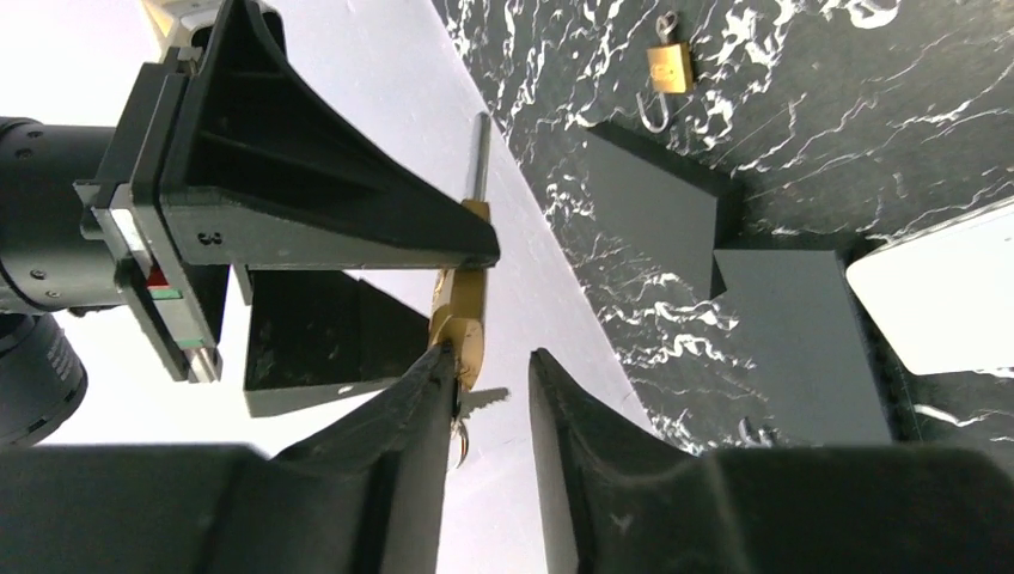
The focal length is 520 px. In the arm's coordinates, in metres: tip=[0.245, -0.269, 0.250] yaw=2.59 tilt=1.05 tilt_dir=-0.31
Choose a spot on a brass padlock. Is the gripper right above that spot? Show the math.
Brass padlock: pixel (666, 56)
Spot straight below the gripper: (489, 353)
Gap right in the image ~ -0.159 m (as if seen from straight overhead; perspective puts the point's pixel right of the landing spot)
Gap up in the image ~ -0.095 m (as if seen from straight overhead; perspective puts the point's pixel above the landing spot)
Image right, in the arm's axes = (cos(yaw), sin(yaw)) = (cos(2.59), sin(2.59)) = (-0.852, 0.524)
Image up, in the arm's axes = (-sin(yaw), cos(yaw)) = (-0.524, -0.852)
Move = gap right * image right + gap up * image up = -0.159 * (-0.852, 0.524) + (-0.095) * (-0.524, -0.852) = (0.185, -0.002) m
Goal = tip + move = (0.245, -0.269) + (0.185, -0.002) = (0.430, -0.271) m
Length of the move = sqrt(0.185**2 + (-0.002)**2) = 0.185 m
Lined up (within 0.02 m)? 0.185 >= 0.02, so no
